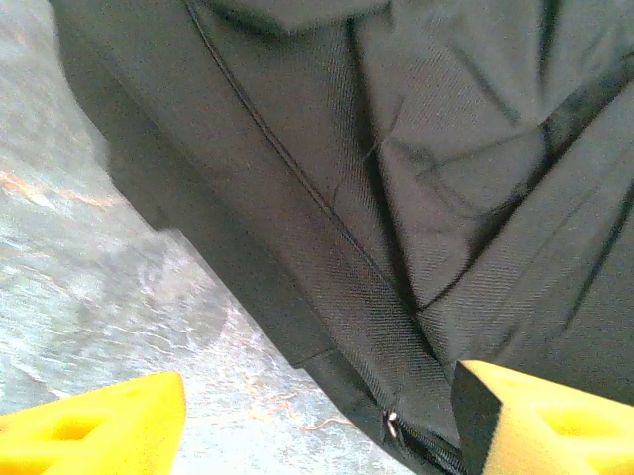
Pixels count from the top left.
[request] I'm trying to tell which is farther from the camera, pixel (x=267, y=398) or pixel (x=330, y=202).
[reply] Pixel (x=267, y=398).
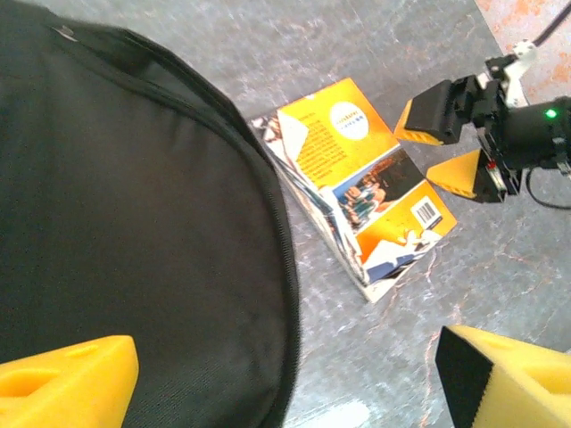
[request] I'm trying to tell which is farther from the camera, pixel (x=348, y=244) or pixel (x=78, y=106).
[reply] Pixel (x=348, y=244).
